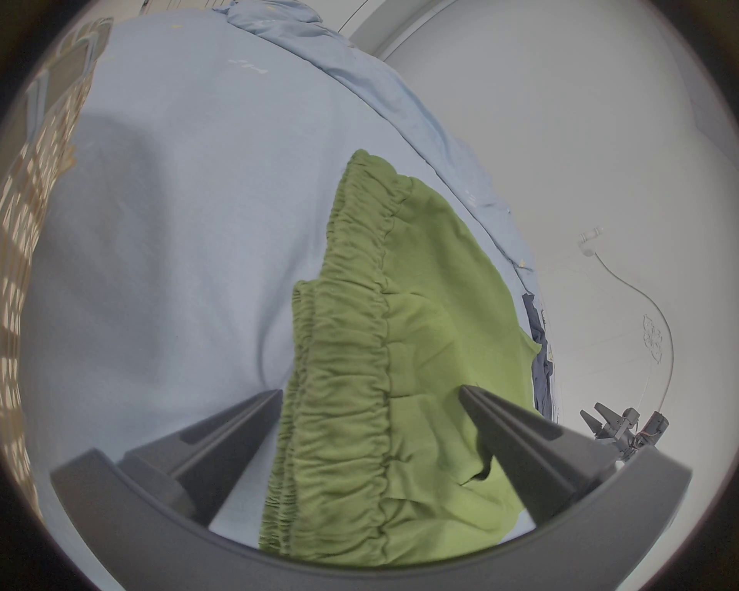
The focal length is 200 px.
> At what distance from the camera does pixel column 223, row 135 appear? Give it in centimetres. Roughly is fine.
9 centimetres
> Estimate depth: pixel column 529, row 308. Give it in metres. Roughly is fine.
0.56 metres
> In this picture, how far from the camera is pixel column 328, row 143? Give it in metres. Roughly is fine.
0.15 metres
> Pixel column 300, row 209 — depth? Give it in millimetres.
110 millimetres
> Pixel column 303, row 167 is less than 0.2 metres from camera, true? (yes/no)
yes
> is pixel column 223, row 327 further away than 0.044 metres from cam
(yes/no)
yes
